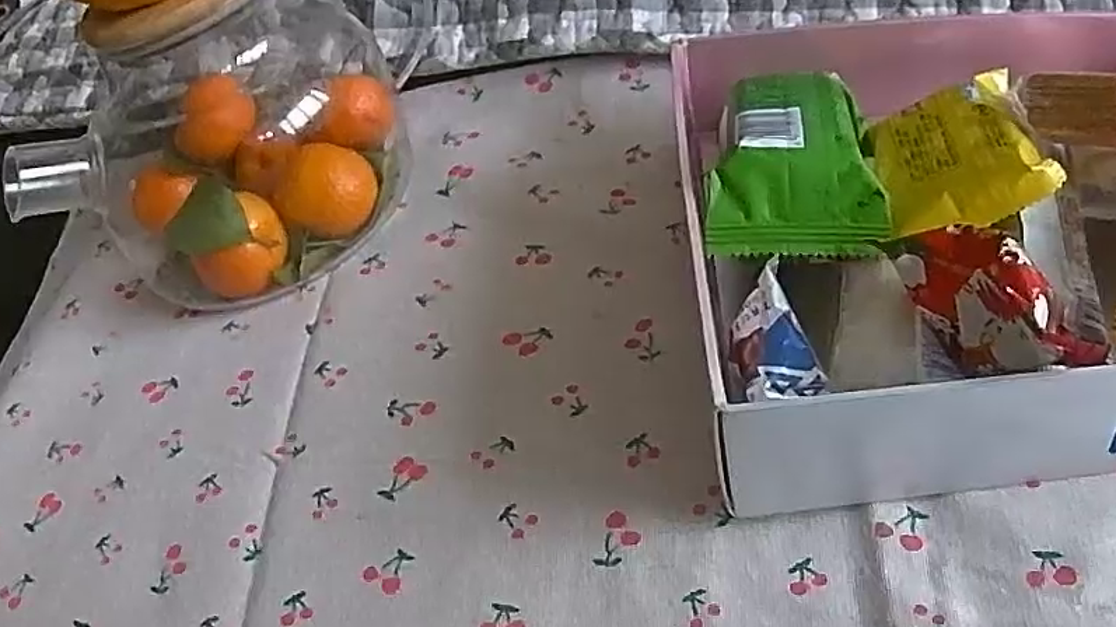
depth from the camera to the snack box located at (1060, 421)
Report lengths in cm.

26.4 centimetres from the camera.

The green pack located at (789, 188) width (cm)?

I'd say 4.6 centimetres.

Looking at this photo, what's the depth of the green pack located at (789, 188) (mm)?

303 millimetres or so.

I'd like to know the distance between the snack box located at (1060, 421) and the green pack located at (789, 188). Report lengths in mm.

approx 107 millimetres

